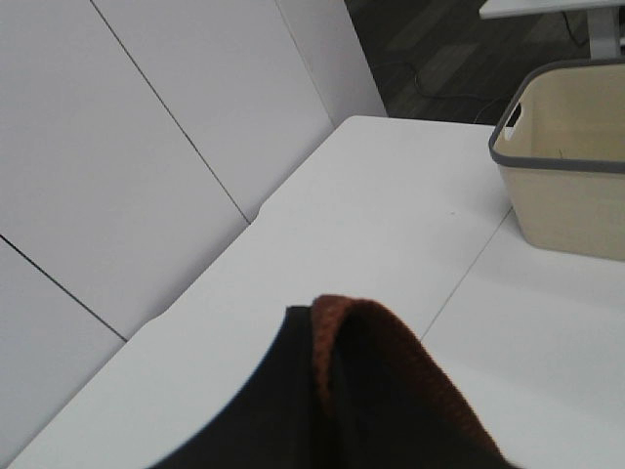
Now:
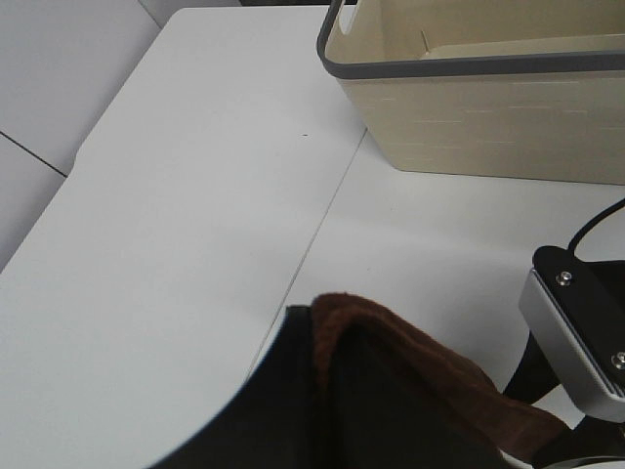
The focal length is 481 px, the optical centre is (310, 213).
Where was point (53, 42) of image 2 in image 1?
[265, 126]
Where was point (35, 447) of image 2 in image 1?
[210, 411]
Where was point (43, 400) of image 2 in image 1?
[220, 378]
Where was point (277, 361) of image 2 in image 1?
on the gripper
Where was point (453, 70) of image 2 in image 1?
[596, 167]
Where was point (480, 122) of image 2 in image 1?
[612, 210]
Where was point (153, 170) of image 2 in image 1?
[323, 225]
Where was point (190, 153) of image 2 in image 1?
[354, 217]
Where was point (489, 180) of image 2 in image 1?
[613, 263]
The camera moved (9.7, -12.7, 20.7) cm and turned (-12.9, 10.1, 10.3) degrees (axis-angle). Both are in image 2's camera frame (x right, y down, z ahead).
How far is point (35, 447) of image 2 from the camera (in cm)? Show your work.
In image 1: (210, 411)
Lens distortion: small
Without the rotation = (210, 411) rotated by (12.9, -10.1, -10.3) degrees = (155, 321)
Shift in y = 321 - 447 = -126 px
Pixels from centre = 321 - 213 = 108 px
Depth = (focal length * move down - pixels from centre * move ahead) / shift = (481 * (-12.7) - 108 * 20.7) / (-126) = (-6108.7 - 2235.6) / (-126) = -8344.3 / (-126) = 66.2 cm
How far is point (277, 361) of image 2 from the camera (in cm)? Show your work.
In image 1: it moves with the camera, so can't triangulate
Estimated depth ≈ 9.0 cm
